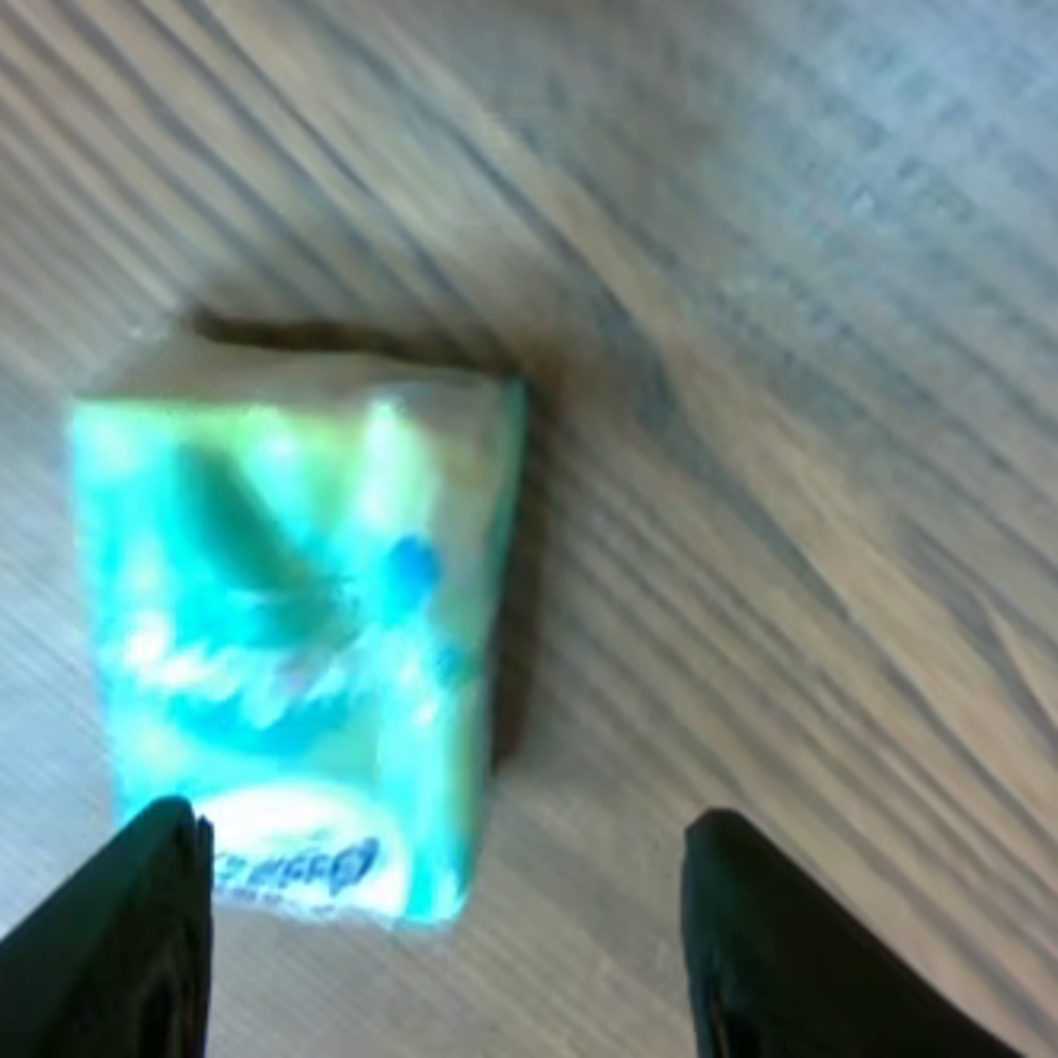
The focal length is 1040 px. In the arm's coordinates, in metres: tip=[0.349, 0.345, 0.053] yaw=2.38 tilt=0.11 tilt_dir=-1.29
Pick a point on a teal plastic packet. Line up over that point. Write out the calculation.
Teal plastic packet: at (295, 481)
Going straight down, the gripper lands at: (502, 655)
Error right in the picture ≈ -0.023 m
Error up in the picture ≈ 0.025 m
Picture right, in the arm's axes = (cos(yaw), sin(yaw)) = (cos(2.38), sin(2.38)) = (-0.724, 0.690)
Picture up, in the arm's axes = (-sin(yaw), cos(yaw)) = (-0.690, -0.724)
Move = error right · picture right + error up · picture up = -0.023 · (-0.724, 0.690) + 0.025 · (-0.690, -0.724) = (-0.001, -0.034) m
Goal = tip + move = (0.349, 0.345) + (-0.001, -0.034) = (0.348, 0.311) m
Distance to move = √((-0.001)² + (-0.034)²) = 0.034 m
Lined up to begin with (within 0.02 m)? 0.034 ≥ 0.02, so no
